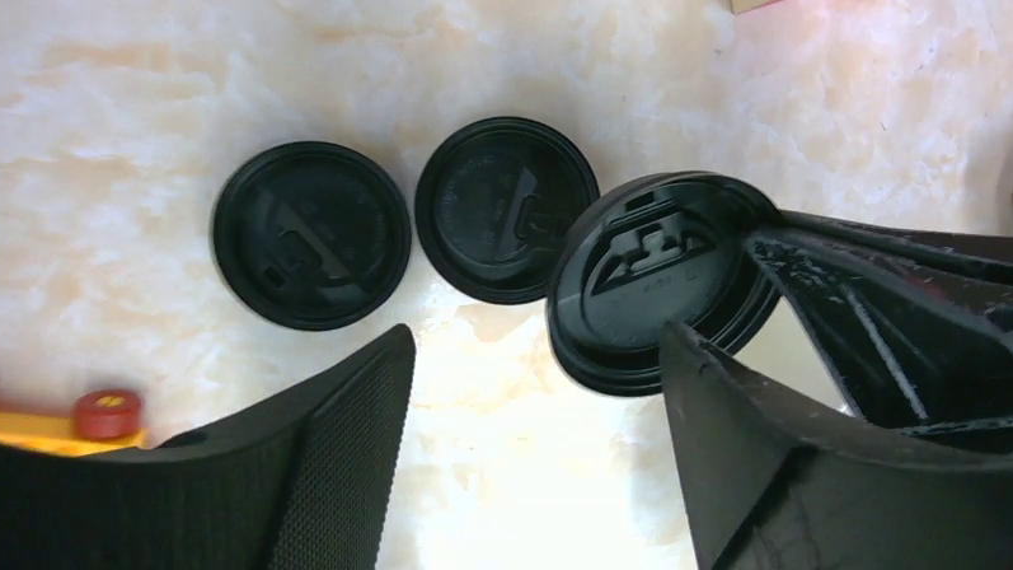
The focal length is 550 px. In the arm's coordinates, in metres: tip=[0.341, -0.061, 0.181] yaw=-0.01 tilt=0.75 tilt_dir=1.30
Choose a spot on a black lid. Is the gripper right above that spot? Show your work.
Black lid: pixel (312, 227)
Spot straight below the gripper: (474, 265)
Offset right in the picture ~ -0.080 m
Offset up in the picture ~ 0.019 m
Picture right, in the arm's axes = (cos(yaw), sin(yaw)) = (cos(-0.01), sin(-0.01)) = (1.000, -0.010)
Picture up, in the arm's axes = (-sin(yaw), cos(yaw)) = (0.010, 1.000)
Move = offset right * picture right + offset up * picture up = -0.080 * (1.000, -0.010) + 0.019 * (0.010, 1.000) = (-0.080, 0.020) m
New position = tip + move = (0.341, -0.061) + (-0.080, 0.020) = (0.261, -0.041) m
Distance to move = sqrt((-0.080)**2 + 0.020**2) = 0.082 m
Lined up (within 0.02 m)? 0.082 >= 0.02, so no
